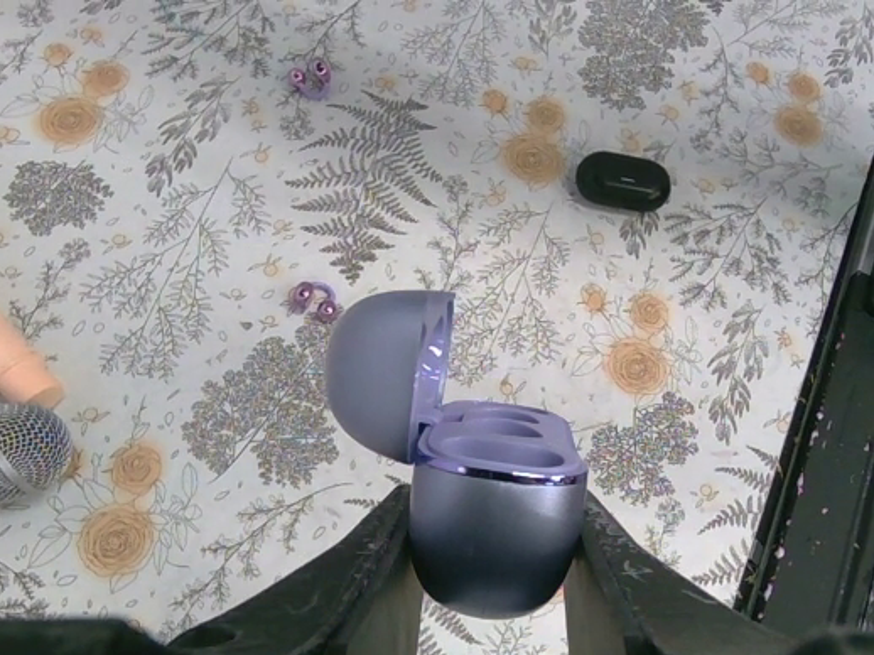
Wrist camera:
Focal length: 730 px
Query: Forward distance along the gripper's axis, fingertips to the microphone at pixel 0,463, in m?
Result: 0.128
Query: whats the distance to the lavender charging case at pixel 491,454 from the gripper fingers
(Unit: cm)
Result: 3.8
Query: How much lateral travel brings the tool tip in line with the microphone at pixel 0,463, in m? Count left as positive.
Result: +0.247
